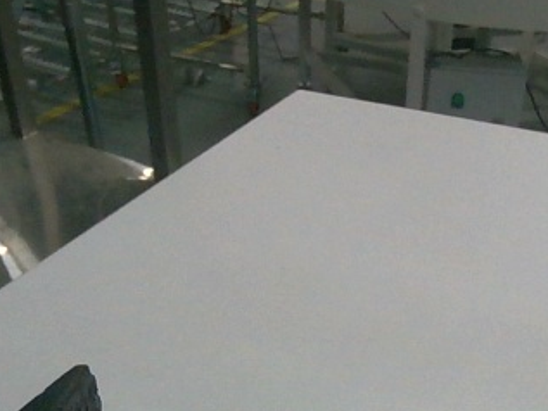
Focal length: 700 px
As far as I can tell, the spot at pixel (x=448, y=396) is 445 mm from the camera.
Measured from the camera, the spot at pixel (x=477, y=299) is 531 mm away.
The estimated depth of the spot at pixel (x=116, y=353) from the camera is 498 mm.
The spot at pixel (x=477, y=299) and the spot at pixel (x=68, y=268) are 331 mm apart.
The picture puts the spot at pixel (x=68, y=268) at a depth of 589 mm.
